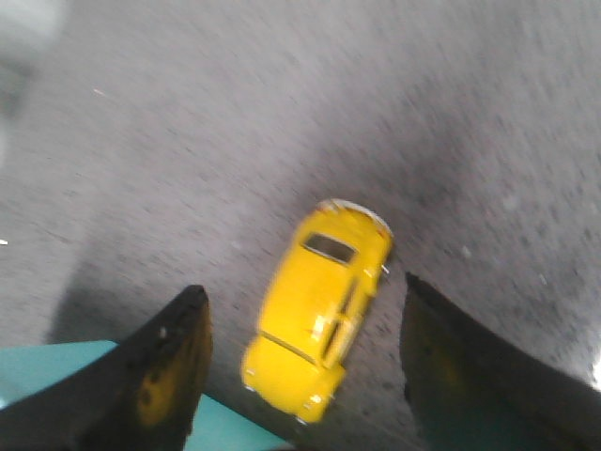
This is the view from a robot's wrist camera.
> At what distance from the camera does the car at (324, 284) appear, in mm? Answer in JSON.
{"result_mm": 201}
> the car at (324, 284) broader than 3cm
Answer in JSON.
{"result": true}
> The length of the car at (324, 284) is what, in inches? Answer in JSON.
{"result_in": 4.1}
